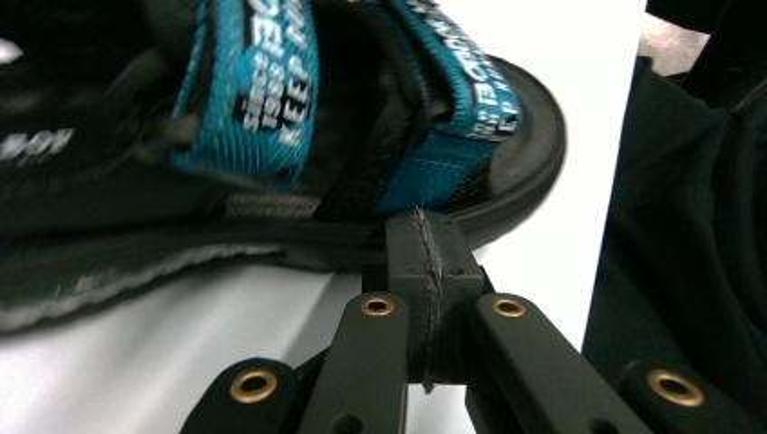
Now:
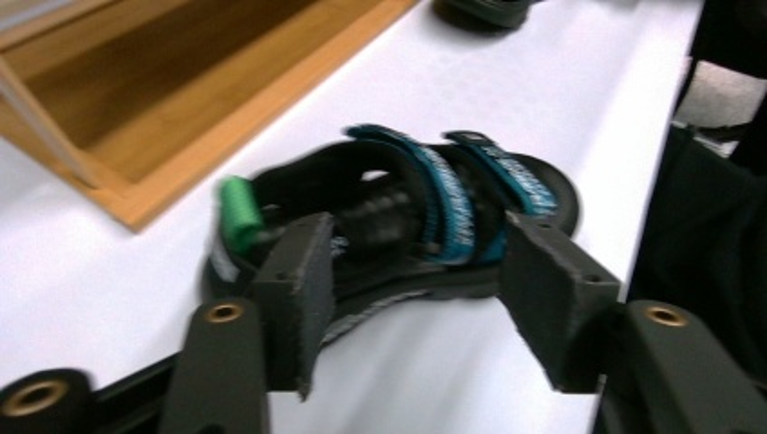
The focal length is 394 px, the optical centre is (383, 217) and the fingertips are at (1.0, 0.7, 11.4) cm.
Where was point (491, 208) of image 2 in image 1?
[397, 108]
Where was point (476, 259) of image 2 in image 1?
[371, 204]
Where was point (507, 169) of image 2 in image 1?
[443, 34]
